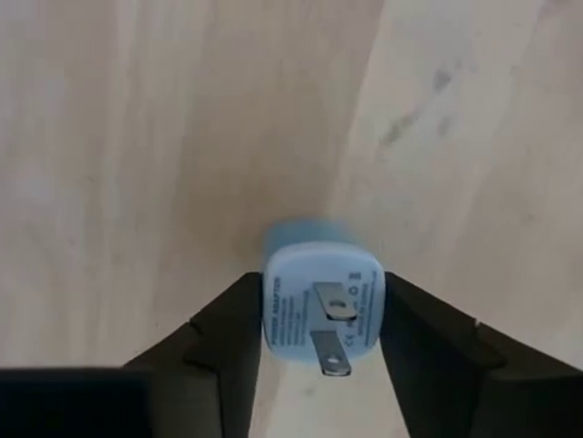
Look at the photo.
The distance between the camera and the light blue plug adapter located at (323, 303) comes out to 90 mm.
The distance between the camera and the spot at pixel (248, 279) comes out to 101 mm.
The distance between the camera and the spot at pixel (278, 245) comes out to 98 mm.
The distance between the camera and the spot at pixel (238, 404) comes out to 74 mm.
The distance between the camera and the spot at pixel (147, 280) comes out to 111 mm.
The distance between the camera and the spot at pixel (227, 240) comes out to 111 mm.
The Euclidean distance from the spot at pixel (238, 404) to the light blue plug adapter located at (323, 303) measures 28 mm.
